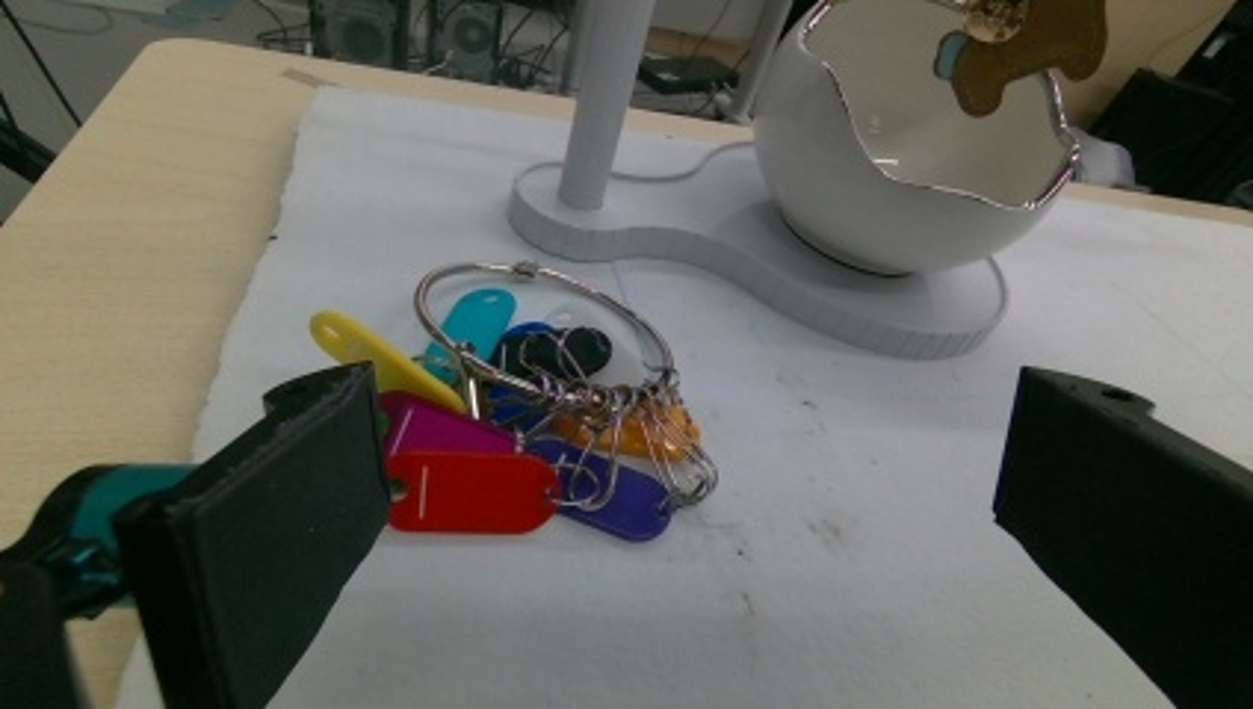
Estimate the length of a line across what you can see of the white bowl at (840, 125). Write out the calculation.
True size ≈ 12.6 cm
Opposite edges: (780, 48), (1026, 233)
Apparent size = sqrt((1026 - 780)^2 + (233 - 48)^2) = 308 px
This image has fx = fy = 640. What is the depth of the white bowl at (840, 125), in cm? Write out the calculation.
Depth = focal length * true size / apparent size = 640 * 12.6 / 308 = 26.2 cm
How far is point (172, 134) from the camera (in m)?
0.294
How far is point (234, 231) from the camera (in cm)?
25.8
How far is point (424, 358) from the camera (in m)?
0.193
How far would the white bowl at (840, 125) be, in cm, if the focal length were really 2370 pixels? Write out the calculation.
Depth = focal length * true size / apparent size = 2370 * 12.6 / 308 = 97.0 cm
